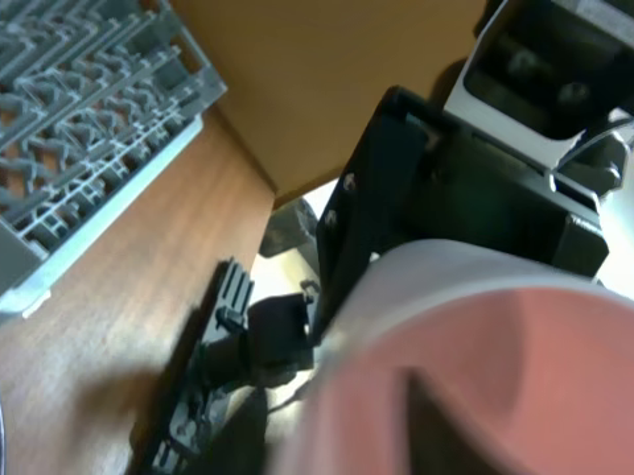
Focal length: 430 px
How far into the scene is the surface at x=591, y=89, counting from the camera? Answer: 0.13 m
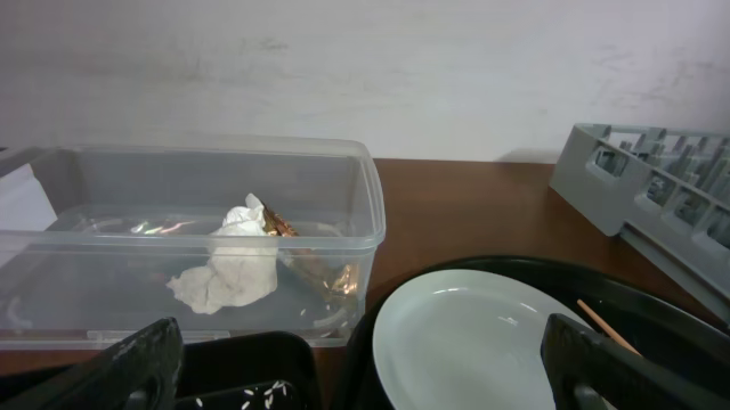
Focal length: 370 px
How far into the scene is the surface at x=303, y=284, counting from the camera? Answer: 0.26 m
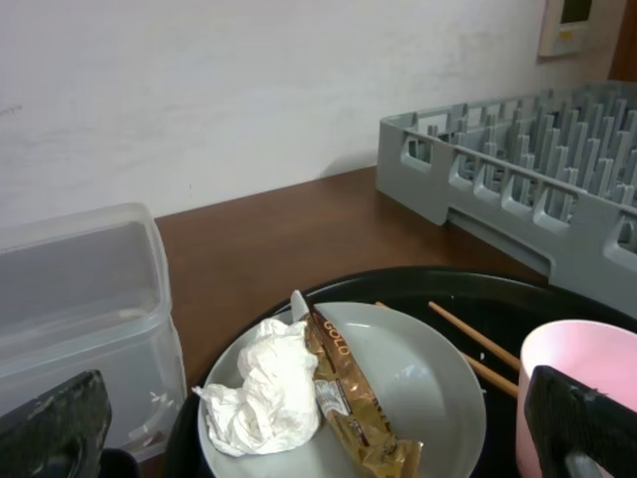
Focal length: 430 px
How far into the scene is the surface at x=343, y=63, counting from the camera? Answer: 0.65 m
